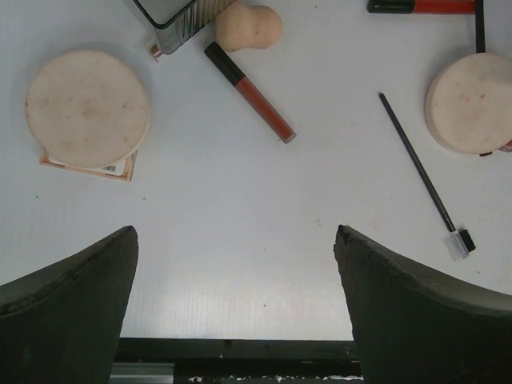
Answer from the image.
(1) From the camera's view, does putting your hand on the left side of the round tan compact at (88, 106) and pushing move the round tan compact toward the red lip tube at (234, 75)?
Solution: Yes
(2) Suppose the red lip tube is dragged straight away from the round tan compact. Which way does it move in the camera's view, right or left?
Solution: Right
